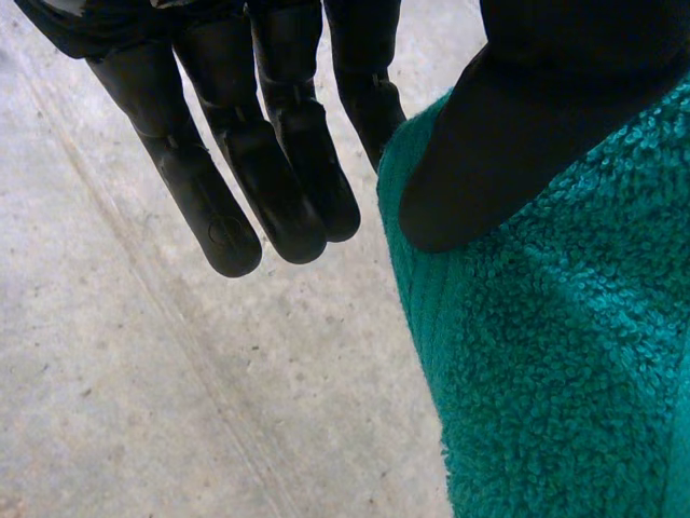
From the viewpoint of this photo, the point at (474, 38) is 120 cm away.
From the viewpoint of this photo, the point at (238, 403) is 59 cm away.
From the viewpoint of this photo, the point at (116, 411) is 54 cm away.
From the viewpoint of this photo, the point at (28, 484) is 48 cm away.
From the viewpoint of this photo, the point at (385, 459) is 63 cm away.
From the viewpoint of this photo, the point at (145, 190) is 67 cm away.
